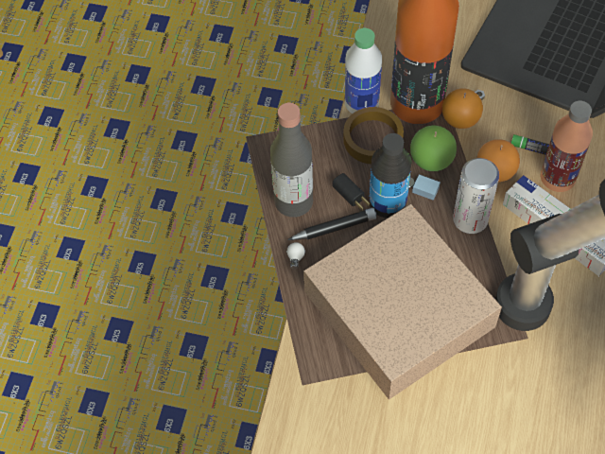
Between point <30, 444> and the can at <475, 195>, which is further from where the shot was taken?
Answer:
Point <30, 444>.
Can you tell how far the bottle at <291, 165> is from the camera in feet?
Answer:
Its depth is about 5.0 ft.
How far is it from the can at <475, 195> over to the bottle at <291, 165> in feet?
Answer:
approx 0.9 ft
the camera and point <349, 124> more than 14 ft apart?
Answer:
no
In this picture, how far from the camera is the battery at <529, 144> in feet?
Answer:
About 5.6 ft.
